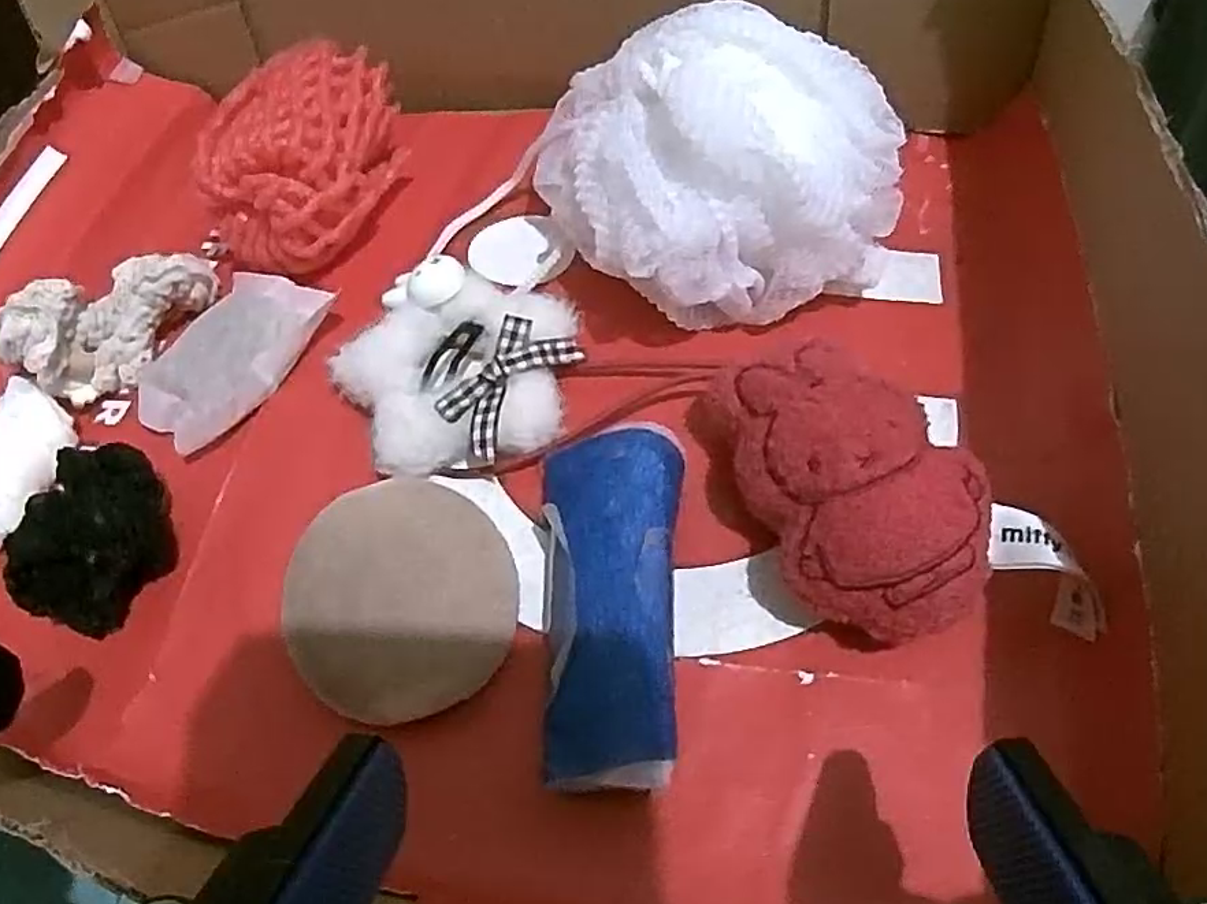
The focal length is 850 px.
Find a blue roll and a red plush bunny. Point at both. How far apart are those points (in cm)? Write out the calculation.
Blue roll: pixel (609, 629), depth ≈ 15.5 cm
Red plush bunny: pixel (853, 505), depth ≈ 15.2 cm
Difference across the image ≈ 5.0 cm
Depth difference = 15.5 - 15.2 = 0.3 cm
Distance = √(difference across the image² + depth difference²) = √(5.0² + 0.3²) = 5.0 cm
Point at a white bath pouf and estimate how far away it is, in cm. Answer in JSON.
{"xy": [730, 156], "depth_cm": 17.4}
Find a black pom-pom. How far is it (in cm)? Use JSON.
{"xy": [95, 539], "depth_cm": 15.5}
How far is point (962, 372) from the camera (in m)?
0.20
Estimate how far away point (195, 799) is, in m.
0.15
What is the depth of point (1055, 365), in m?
0.18
